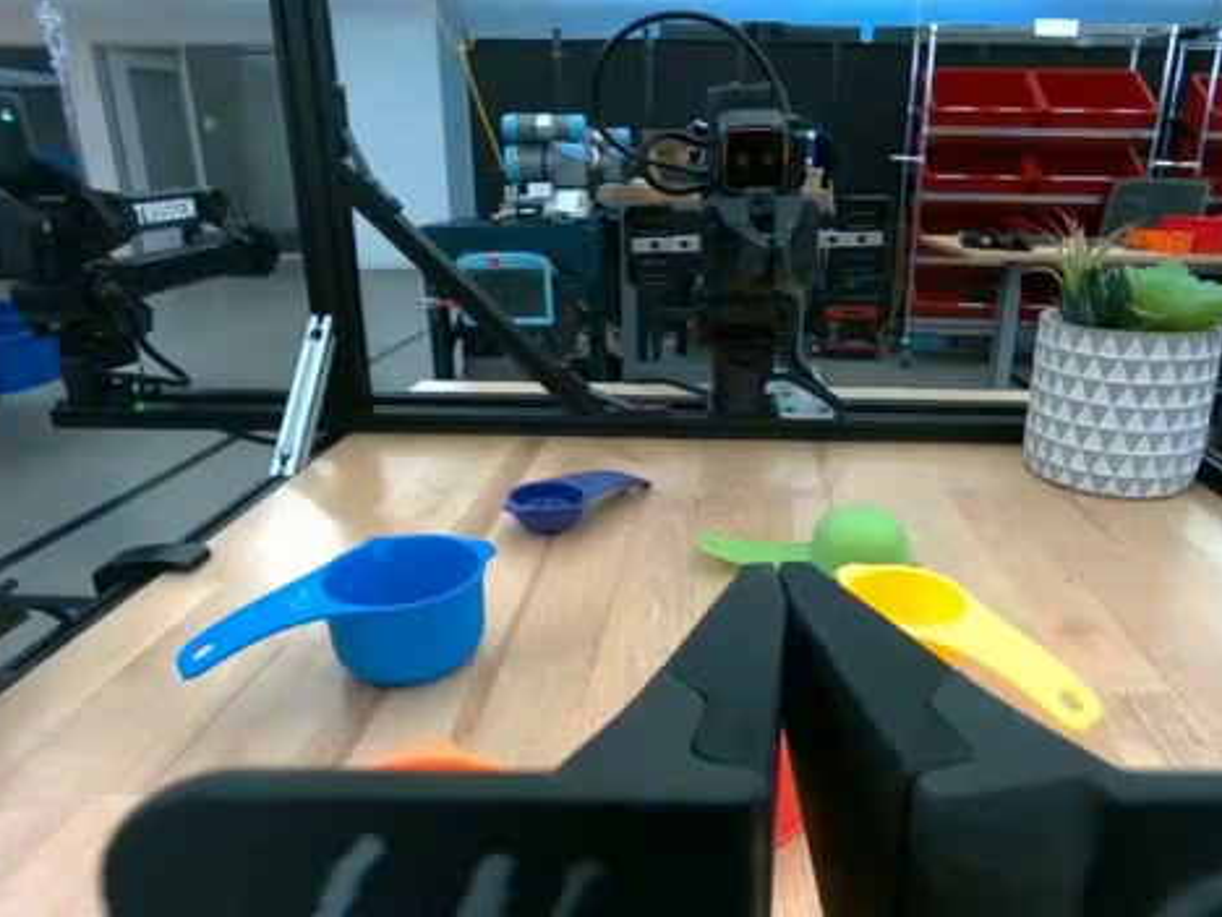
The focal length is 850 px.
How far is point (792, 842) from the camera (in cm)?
31.3
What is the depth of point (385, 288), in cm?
370.3
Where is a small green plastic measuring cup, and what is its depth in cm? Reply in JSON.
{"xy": [857, 534], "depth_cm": 50.4}
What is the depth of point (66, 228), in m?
0.687
